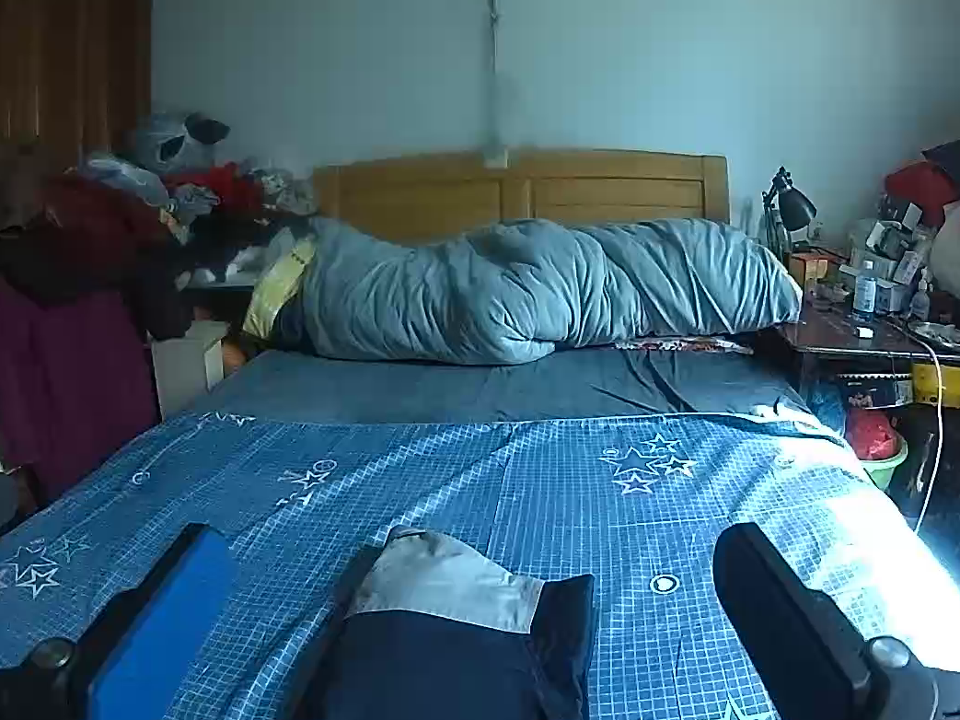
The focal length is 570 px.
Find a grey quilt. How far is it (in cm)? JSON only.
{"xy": [508, 291], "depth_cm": 128.6}
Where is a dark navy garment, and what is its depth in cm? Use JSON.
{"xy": [441, 711], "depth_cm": 41.2}
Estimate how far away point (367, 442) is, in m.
1.001
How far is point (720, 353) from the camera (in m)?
1.322
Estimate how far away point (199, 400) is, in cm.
123.4
